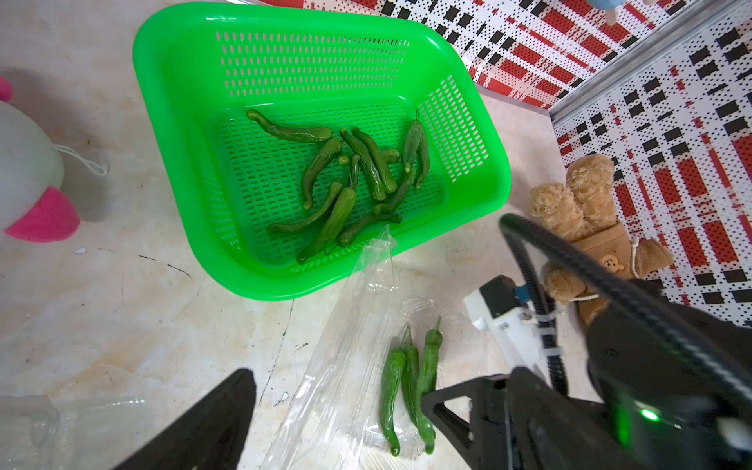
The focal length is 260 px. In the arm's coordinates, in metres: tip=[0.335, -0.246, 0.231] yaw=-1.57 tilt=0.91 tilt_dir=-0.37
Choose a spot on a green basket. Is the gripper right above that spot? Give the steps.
Green basket: at (338, 71)
Spot straight below the gripper: (293, 353)
Offset right in the picture ~ 0.015 m
Offset up in the picture ~ 0.330 m
Picture right, in the arm's axes = (cos(yaw), sin(yaw)) = (cos(-1.57), sin(-1.57)) = (0.001, -1.000)
Picture up, in the arm's axes = (-sin(yaw), cos(yaw)) = (1.000, 0.001)
Move = offset right * picture right + offset up * picture up = 0.015 * (0.001, -1.000) + 0.330 * (1.000, 0.001) = (0.330, -0.015) m
New position = tip + move = (0.335, -0.246) + (0.330, -0.015) = (0.665, -0.261) m
Distance to move = sqrt(0.330**2 + (-0.015)**2) = 0.330 m
Lined up (within 0.02 m)? 0.330 >= 0.02, so no
